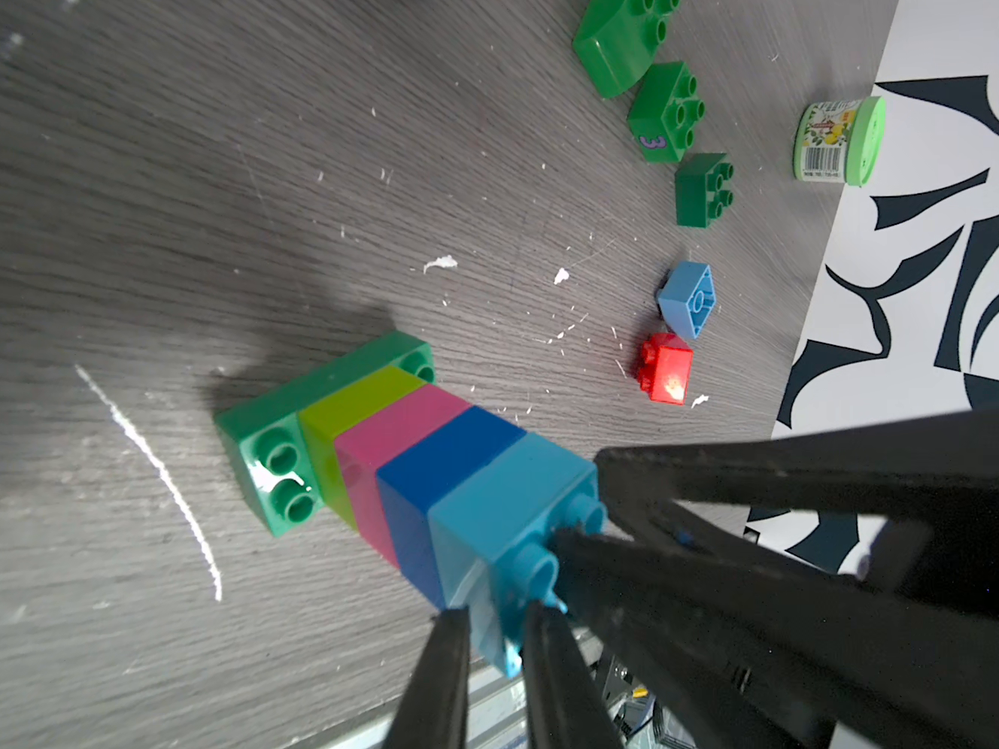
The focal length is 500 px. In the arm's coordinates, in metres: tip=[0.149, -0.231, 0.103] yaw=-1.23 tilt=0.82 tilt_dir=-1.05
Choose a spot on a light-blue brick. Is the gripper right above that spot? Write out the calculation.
Light-blue brick: at (505, 513)
Spot straight below the gripper: (451, 605)
Error right in the image ~ 0.009 m
Error up in the image ~ 0.019 m
Image right, in the arm's axes = (cos(yaw), sin(yaw)) = (cos(-1.23), sin(-1.23)) = (0.334, -0.942)
Image up, in the arm's axes = (-sin(yaw), cos(yaw)) = (0.942, 0.334)
Move = error right * image right + error up * image up = 0.009 * (0.334, -0.942) + 0.019 * (0.942, 0.334) = (0.021, -0.002) m
New position = tip + move = (0.149, -0.231) + (0.021, -0.002) = (0.170, -0.233) m
Length of the move = sqrt(0.021**2 + (-0.002)**2) = 0.021 m
Lined up (within 0.02 m)? 0.021 >= 0.02, so no
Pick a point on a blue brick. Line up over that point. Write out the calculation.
Blue brick: at (689, 302)
Spot straight below the gripper: (451, 605)
Error right in the image ~ 0.246 m
Error up in the image ~ 0.004 m
Image right, in the arm's axes = (cos(yaw), sin(yaw)) = (cos(-1.23), sin(-1.23)) = (0.334, -0.942)
Image up, in the arm's axes = (-sin(yaw), cos(yaw)) = (0.942, 0.334)
Move = error right * image right + error up * image up = 0.246 * (0.334, -0.942) + 0.004 * (0.942, 0.334) = (0.086, -0.230) m
New position = tip + move = (0.149, -0.231) + (0.086, -0.230) = (0.235, -0.461) m
Length of the move = sqrt(0.086**2 + (-0.230)**2) = 0.246 m
Lined up already (within 0.02 m)? 0.246 >= 0.02, so no
